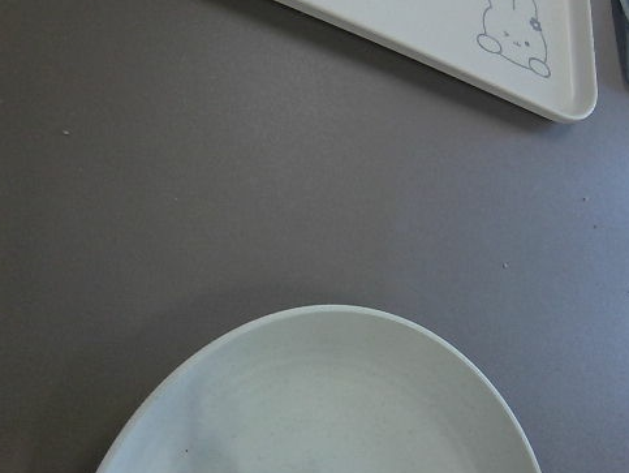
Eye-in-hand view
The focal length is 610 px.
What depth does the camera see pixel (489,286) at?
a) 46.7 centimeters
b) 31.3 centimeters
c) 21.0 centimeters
b
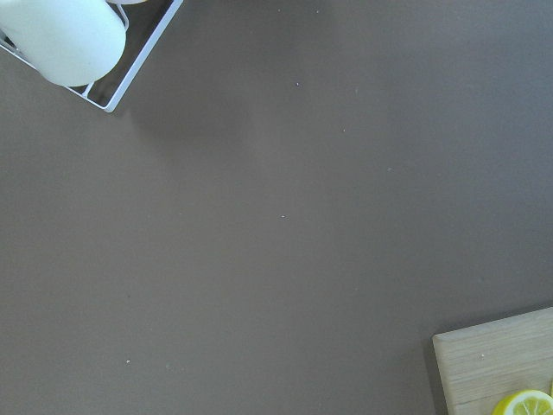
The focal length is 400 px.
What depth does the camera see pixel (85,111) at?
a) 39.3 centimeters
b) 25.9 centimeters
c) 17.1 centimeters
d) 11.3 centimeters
a
